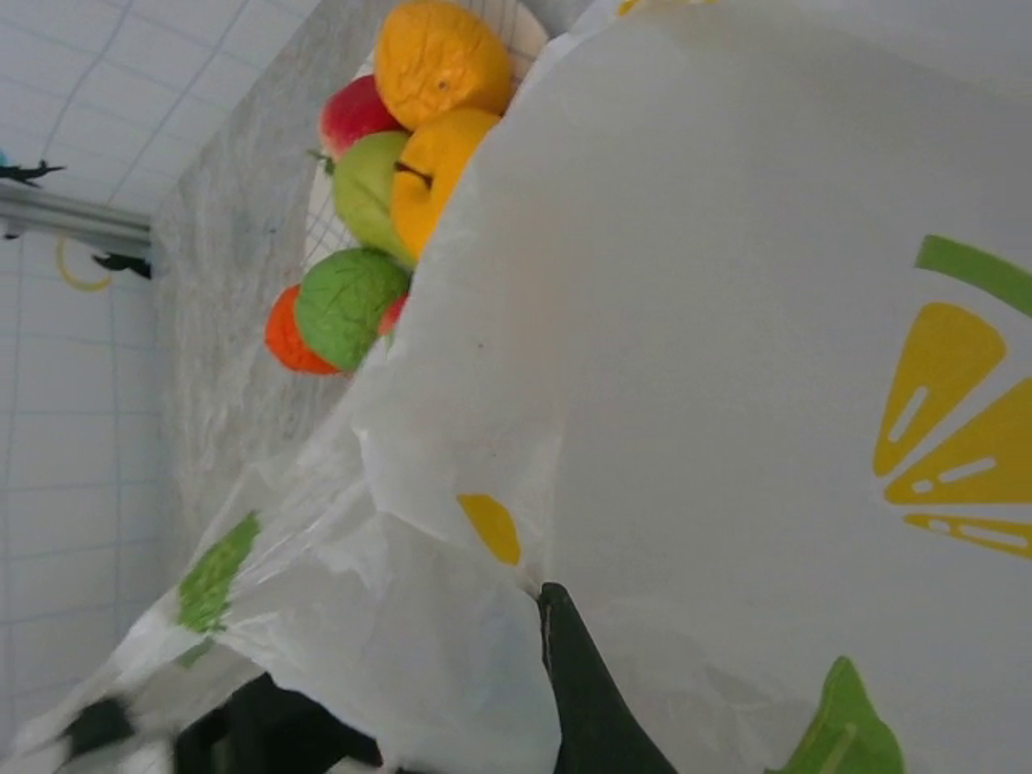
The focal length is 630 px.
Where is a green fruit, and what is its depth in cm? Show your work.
Location: (349, 289)
Endpoints: (313, 350), (377, 250)
Apparent span = √((377 - 313)² + (350 - 250)²) = 119 px
True span ≈ 6.7 cm
Depth = focal length · true span / apparent span = 630 · 6.7 / 119 = 35.5 cm
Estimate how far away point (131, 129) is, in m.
0.652
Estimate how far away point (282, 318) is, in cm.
39.1
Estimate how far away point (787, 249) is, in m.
0.223
